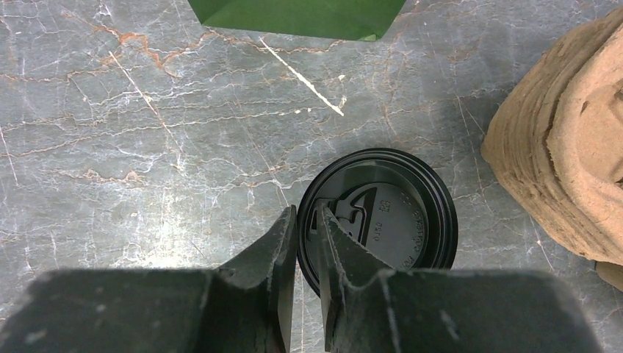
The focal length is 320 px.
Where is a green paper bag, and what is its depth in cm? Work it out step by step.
Location: (355, 20)
Endpoints: (199, 20), (393, 20)
Size in pixels = 393 - 199 = 194 px
Actual size ≈ 11.1 cm
Depth = focal length · actual size / size in pixels = 320 · 11.1 / 194 = 18.3 cm
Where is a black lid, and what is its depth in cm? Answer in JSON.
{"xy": [383, 193], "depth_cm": 17.5}
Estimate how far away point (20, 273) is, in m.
0.181
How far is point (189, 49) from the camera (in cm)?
19.0
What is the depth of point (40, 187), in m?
0.183
